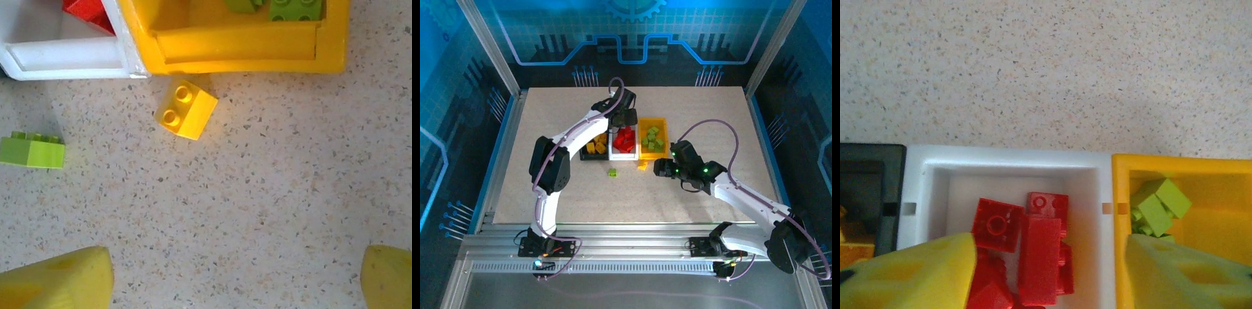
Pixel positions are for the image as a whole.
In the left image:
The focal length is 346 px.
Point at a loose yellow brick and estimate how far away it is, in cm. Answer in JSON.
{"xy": [185, 109], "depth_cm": 20.7}
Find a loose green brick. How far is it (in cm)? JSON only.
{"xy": [31, 151], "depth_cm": 24.3}
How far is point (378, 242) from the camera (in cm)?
18.9
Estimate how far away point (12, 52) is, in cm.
24.3
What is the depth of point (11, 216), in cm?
28.1
